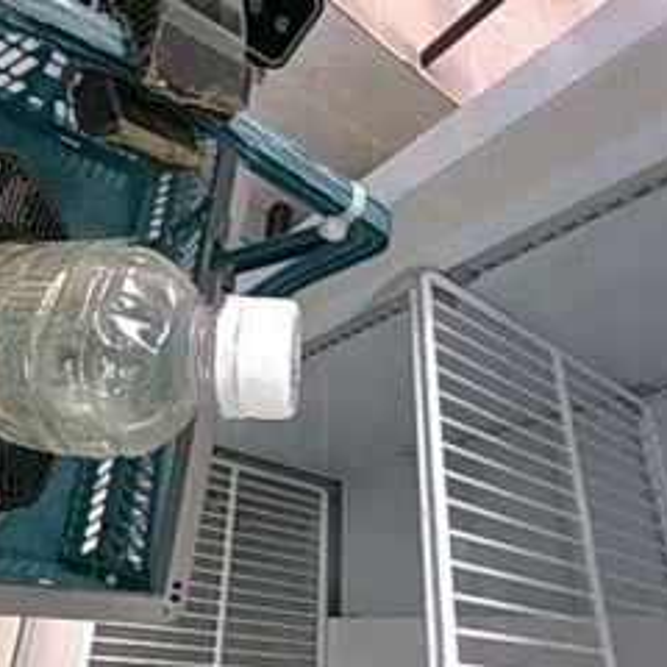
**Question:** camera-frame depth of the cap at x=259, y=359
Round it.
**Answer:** Approximately 0.14m.

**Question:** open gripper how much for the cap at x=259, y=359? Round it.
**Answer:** 0.02m wide.

